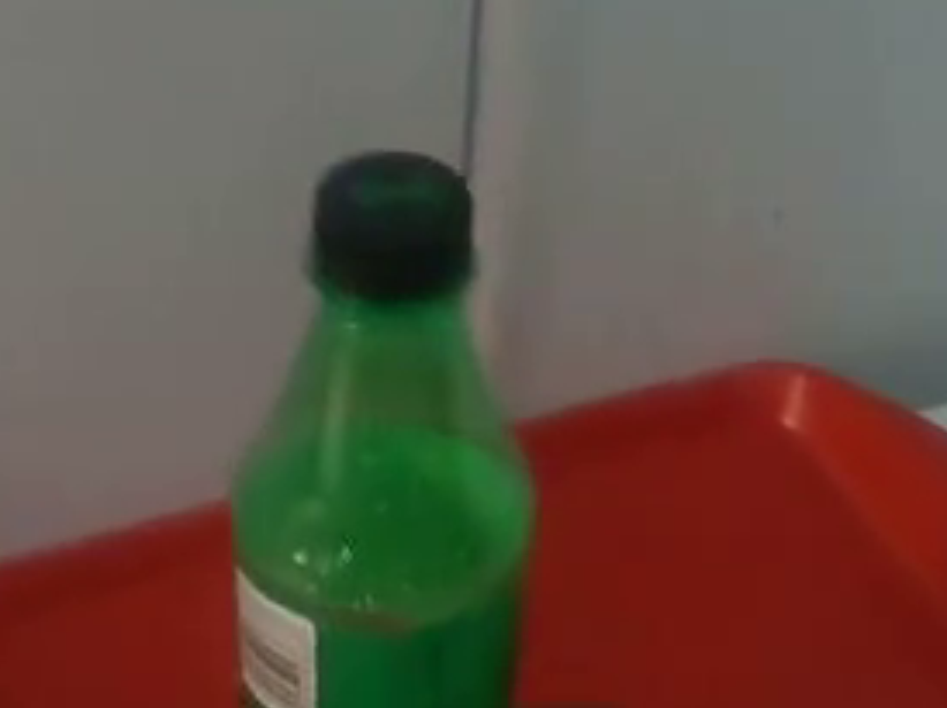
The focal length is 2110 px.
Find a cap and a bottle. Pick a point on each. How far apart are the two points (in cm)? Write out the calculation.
Cap: at (392, 212), depth ≈ 37.5 cm
Bottle: at (385, 505), depth ≈ 40.5 cm
Gap in the image plane ≈ 5.6 cm
Depth gap = 40.5 − 37.5 = 3.0 cm
Distance = √(gap in the image plane² + depth gap²) = √(5.6² + 3.0²) = 6.4 cm
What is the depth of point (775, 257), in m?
0.690
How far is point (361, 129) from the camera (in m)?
0.569
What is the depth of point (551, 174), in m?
0.614
